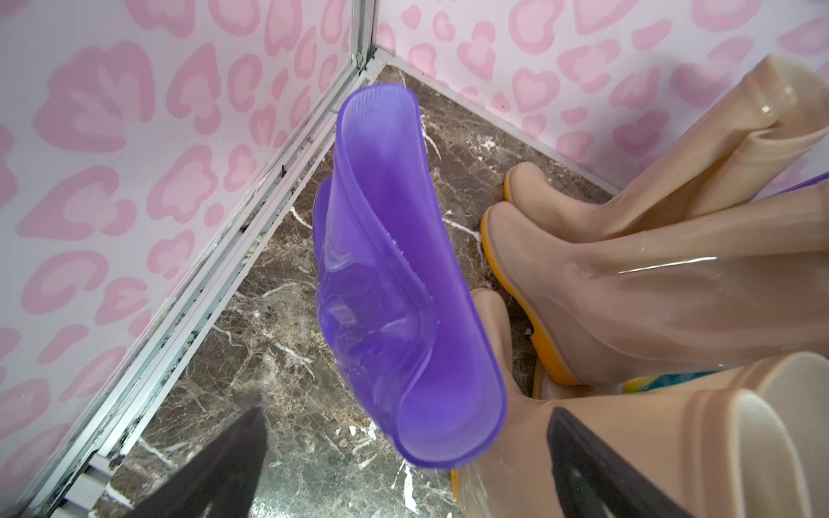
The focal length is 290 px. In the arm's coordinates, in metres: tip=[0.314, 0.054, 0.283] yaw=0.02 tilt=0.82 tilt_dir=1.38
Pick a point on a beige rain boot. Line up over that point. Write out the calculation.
Beige rain boot: pixel (721, 173)
Spot straight below the gripper: (356, 379)
Gap right in the image ~ 0.275 m
Gap up in the image ~ 0.154 m
Image right, in the arm's axes = (cos(yaw), sin(yaw)) = (cos(0.02), sin(0.02)) = (1.000, 0.020)
Image up, in the arm's axes = (-sin(yaw), cos(yaw)) = (-0.020, 1.000)
Move = gap right * image right + gap up * image up = 0.275 * (1.000, 0.020) + 0.154 * (-0.020, 1.000) = (0.272, 0.160) m
Goal = tip + move = (0.314, 0.054) + (0.272, 0.160) = (0.586, 0.214) m
Length of the move = sqrt(0.272**2 + 0.160**2) = 0.316 m
Lined up before moving (within 0.02 m)? 0.316 >= 0.02, so no
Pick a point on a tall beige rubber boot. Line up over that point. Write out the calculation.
Tall beige rubber boot: pixel (704, 294)
Spot straight below the gripper: (356, 379)
Gap right in the image ~ 0.296 m
Gap up in the image ~ 0.071 m
Image right, in the arm's axes = (cos(yaw), sin(yaw)) = (cos(0.02), sin(0.02)) = (1.000, 0.020)
Image up, in the arm's axes = (-sin(yaw), cos(yaw)) = (-0.020, 1.000)
Move = gap right * image right + gap up * image up = 0.296 * (1.000, 0.020) + 0.071 * (-0.020, 1.000) = (0.295, 0.077) m
Goal = tip + move = (0.314, 0.054) + (0.295, 0.077) = (0.609, 0.131) m
Length of the move = sqrt(0.295**2 + 0.077**2) = 0.305 m
Lined up before moving (within 0.02 m)? 0.305 >= 0.02, so no
